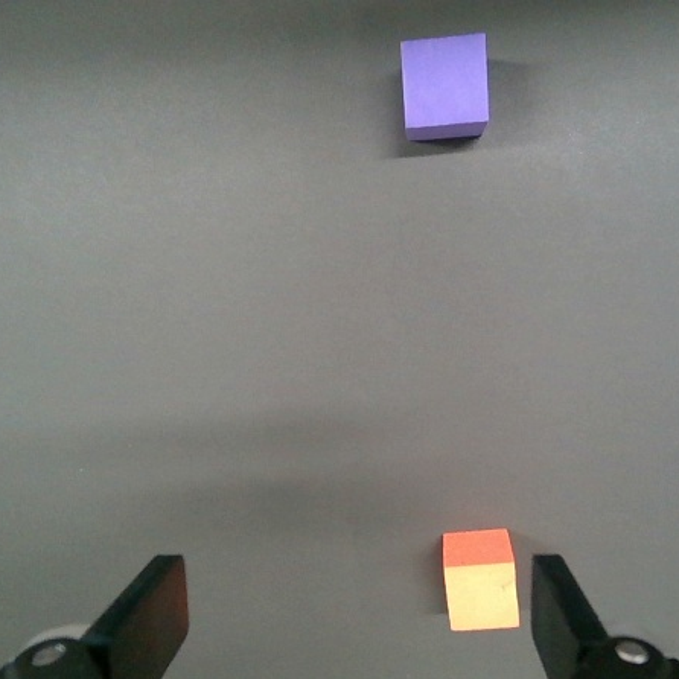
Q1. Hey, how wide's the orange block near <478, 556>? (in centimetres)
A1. 6.1

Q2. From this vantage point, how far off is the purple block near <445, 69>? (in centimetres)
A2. 42.7

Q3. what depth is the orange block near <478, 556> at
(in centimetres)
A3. 51.7

